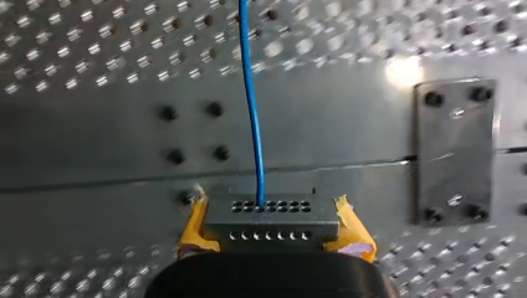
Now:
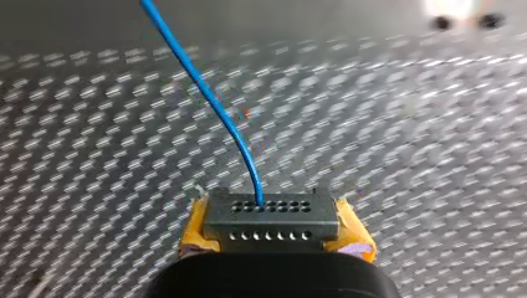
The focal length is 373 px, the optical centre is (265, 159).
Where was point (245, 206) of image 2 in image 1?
on the gripper
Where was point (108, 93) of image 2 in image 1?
out of view
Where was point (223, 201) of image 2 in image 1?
on the gripper
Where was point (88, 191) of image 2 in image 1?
out of view
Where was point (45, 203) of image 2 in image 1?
out of view
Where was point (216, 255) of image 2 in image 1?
on the gripper
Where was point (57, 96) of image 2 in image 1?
out of view
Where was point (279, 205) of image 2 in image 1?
on the gripper
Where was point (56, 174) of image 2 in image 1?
out of view
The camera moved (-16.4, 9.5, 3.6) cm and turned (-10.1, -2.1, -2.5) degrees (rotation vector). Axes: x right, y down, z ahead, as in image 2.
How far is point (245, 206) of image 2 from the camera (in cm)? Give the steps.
Match in image 1: it moves with the camera, so can't triangulate
Estimated depth ≈ 13.0 cm
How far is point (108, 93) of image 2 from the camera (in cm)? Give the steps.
Match in image 1: out of view, so can't triangulate
Estimated depth ≈ 27.4 cm
